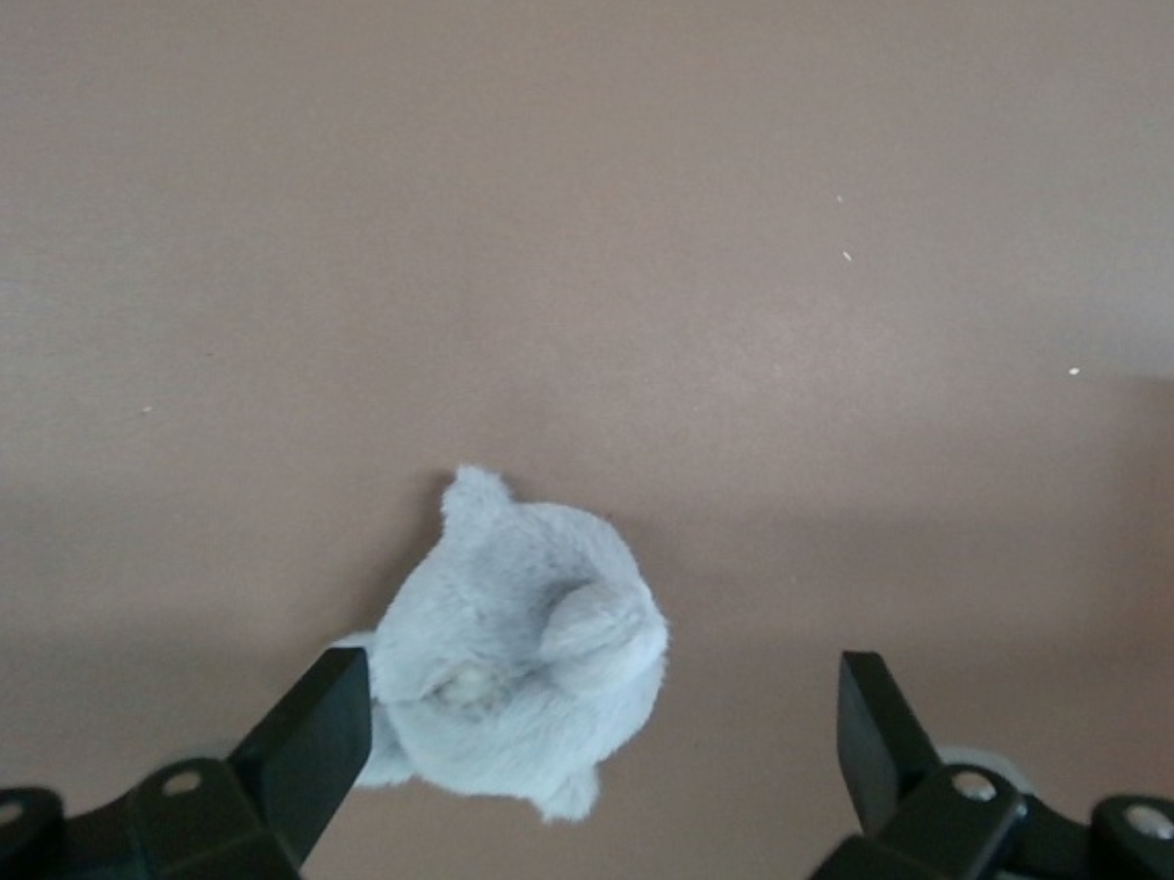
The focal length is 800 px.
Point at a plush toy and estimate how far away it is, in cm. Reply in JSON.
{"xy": [517, 652], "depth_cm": 22.5}
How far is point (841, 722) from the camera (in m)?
0.151
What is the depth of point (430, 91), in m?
0.289
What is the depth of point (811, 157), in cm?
33.8
